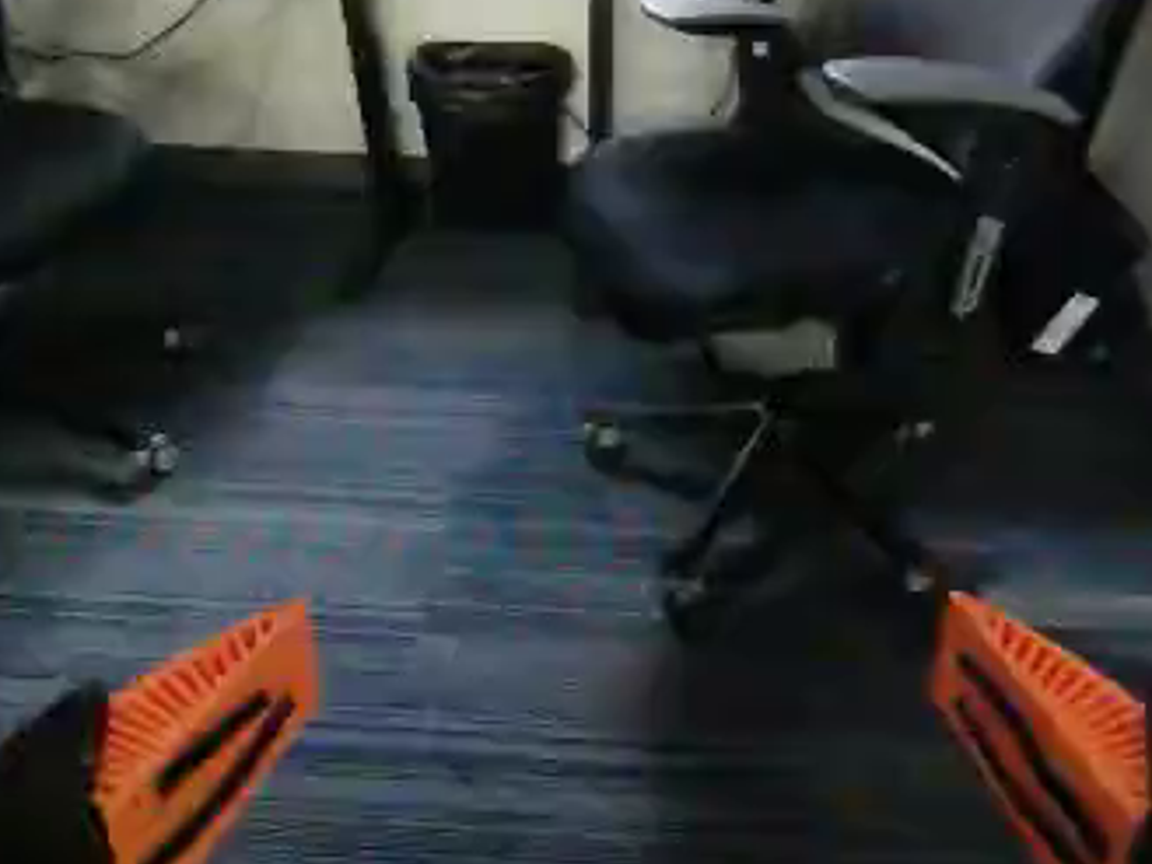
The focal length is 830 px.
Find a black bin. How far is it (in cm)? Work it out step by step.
Pixel: (488, 96)
Opposite edges: (491, 43), (491, 229)
Span in the image = 229 - 43 = 186 px
Actual span: about 43.9 cm
Depth = focal length * actual span / span in the image = 830 * 43.9 / 186 = 195.9 cm
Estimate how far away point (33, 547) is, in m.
1.308
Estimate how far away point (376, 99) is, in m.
2.032
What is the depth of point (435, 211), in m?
2.171
